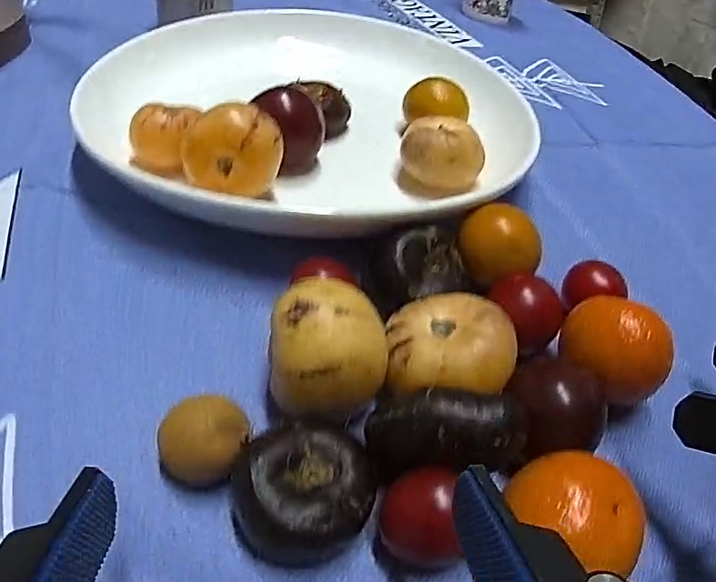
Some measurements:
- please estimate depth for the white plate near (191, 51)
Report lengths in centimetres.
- Around 34.6 cm
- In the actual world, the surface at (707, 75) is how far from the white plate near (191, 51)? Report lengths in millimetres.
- Around 1646 mm
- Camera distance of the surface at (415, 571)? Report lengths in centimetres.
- Around 15.2 cm
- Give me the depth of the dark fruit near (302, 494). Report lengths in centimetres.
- Around 14.5 cm
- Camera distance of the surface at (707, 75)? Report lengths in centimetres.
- Around 137.3 cm
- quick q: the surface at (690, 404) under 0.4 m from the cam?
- Yep
